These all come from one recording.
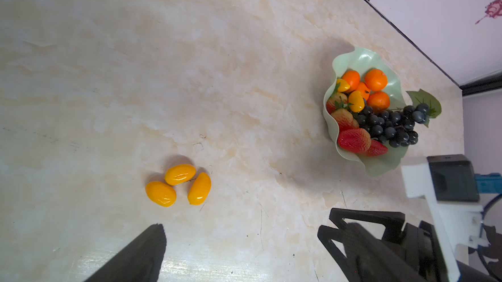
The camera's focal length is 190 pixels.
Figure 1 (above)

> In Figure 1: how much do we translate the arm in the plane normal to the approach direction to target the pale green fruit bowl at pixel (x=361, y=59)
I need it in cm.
Right: 21.9 cm; up: 3.0 cm.
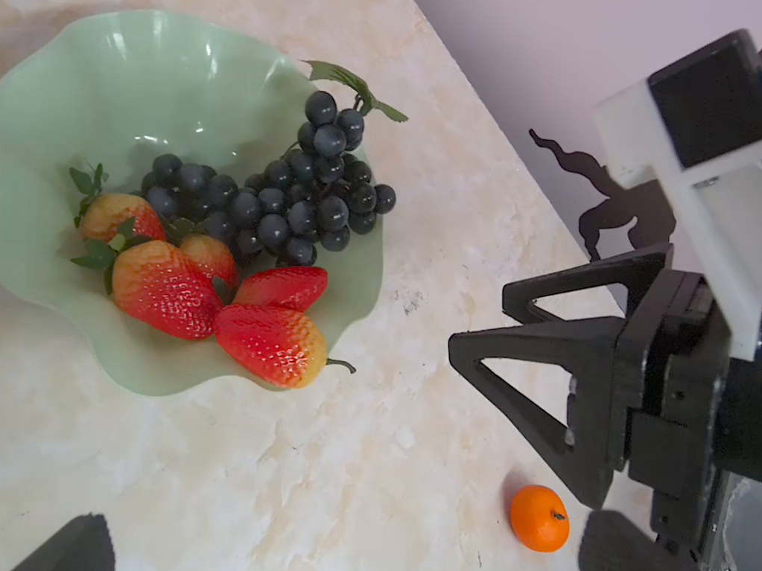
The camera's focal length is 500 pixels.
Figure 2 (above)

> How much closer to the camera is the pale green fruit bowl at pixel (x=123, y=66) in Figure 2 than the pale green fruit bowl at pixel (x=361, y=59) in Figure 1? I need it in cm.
8.0 cm.
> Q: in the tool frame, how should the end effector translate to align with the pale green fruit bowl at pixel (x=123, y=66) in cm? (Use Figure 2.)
Left: 12.7 cm; up: 5.0 cm.
